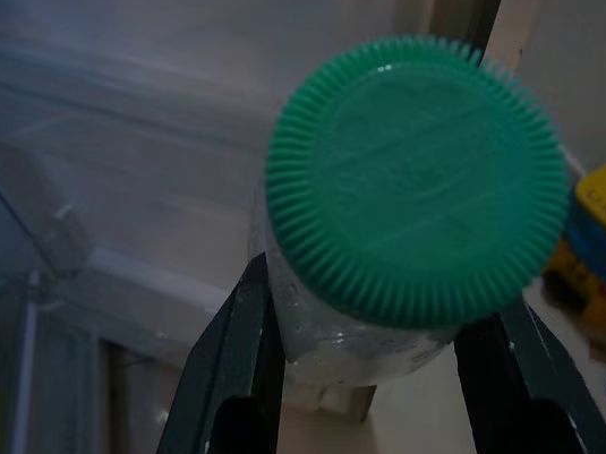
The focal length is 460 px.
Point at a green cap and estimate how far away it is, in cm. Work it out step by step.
Position in the image: (419, 177)
Edges: (308, 80), (519, 291)
Size in the image = √((519 - 308)² + (291 - 80)²) = 298 px
Actual size ≈ 4.0 cm
Distance = focal length × actual size / size in the image = 460 × 4.0 / 298 = 6.2 cm
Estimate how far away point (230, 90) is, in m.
0.328
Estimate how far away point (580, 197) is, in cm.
90.4
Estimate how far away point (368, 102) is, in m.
0.064
